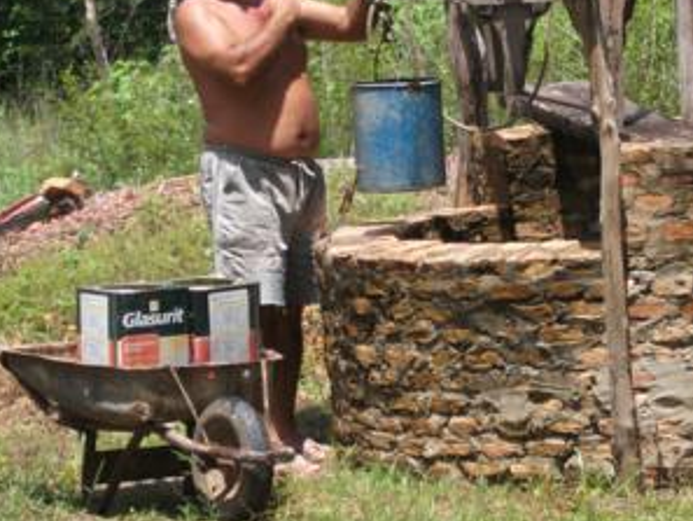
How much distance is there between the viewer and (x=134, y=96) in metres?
17.1

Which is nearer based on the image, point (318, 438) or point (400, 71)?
point (318, 438)

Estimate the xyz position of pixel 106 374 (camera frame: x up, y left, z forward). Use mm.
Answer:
(-410, 862, 8579)

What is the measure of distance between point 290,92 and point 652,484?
2185mm

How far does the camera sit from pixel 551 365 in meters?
8.55

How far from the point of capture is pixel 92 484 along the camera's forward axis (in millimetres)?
9048

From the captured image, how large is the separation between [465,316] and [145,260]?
463 centimetres

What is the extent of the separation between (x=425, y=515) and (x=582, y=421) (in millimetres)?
739

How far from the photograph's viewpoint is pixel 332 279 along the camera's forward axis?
9.14 meters

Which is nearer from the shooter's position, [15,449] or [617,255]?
[617,255]

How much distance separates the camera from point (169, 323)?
8.63m

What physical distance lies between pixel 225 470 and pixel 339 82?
7368 mm

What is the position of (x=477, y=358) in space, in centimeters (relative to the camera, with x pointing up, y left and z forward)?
(-35, -47, 863)

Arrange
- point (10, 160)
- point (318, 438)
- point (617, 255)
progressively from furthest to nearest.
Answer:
point (10, 160) → point (318, 438) → point (617, 255)

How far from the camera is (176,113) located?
16842mm

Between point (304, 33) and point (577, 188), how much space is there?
161cm

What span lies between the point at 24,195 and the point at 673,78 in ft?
17.6

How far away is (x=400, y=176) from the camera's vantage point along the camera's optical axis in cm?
936

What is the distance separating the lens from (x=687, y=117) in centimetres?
1009

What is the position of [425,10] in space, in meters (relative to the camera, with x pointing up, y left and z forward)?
(1.73, -0.55, 16.63)

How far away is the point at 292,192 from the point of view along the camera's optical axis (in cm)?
944

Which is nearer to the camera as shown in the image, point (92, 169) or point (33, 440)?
point (33, 440)

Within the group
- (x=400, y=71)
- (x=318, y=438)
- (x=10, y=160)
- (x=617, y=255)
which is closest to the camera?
(x=617, y=255)
